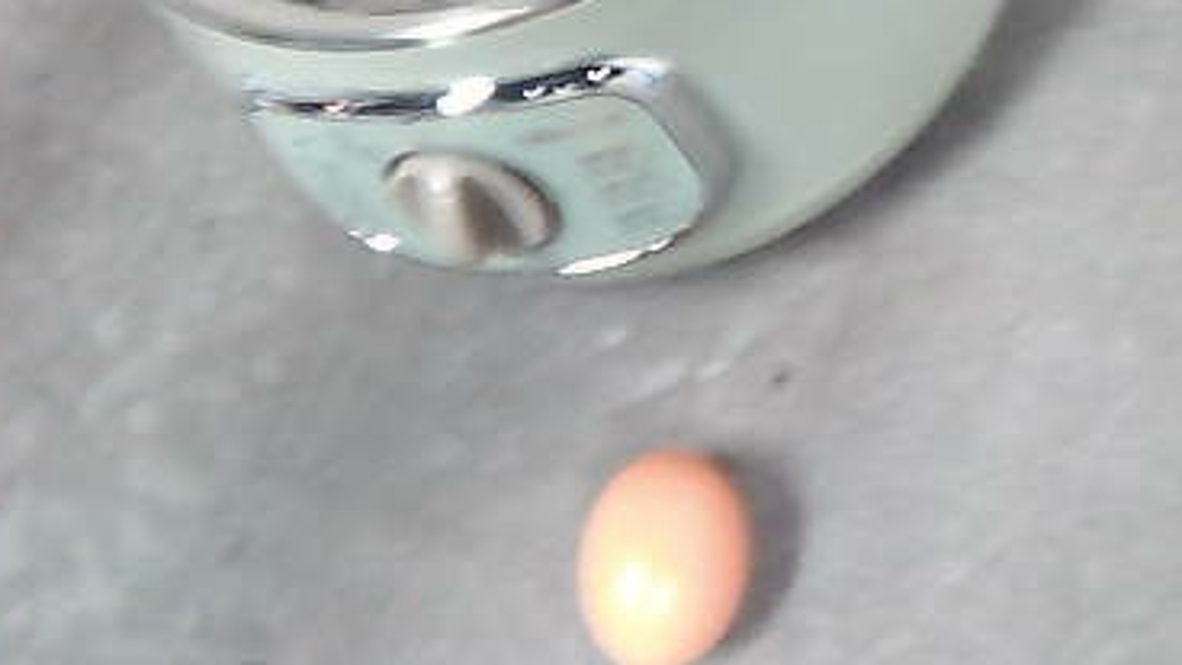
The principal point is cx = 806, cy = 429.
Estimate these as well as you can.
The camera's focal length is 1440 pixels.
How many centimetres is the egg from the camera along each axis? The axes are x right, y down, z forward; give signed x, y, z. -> (-3.5, 2.4, 36.7)
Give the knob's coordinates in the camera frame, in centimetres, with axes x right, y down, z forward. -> (-8.0, -5.3, 34.7)
